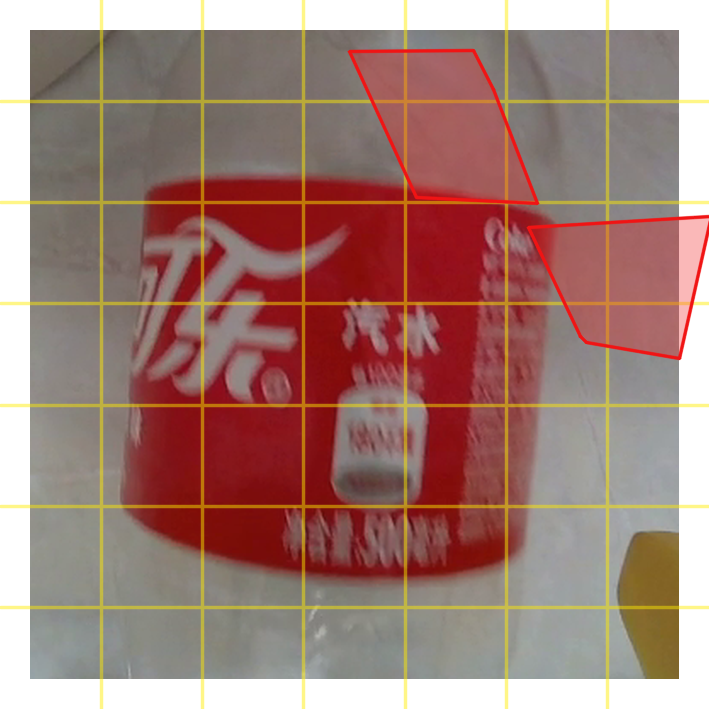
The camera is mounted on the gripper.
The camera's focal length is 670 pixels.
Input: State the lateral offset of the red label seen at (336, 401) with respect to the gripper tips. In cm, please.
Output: right 0.5
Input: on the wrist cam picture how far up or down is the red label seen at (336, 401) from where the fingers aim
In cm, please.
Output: up 3.1
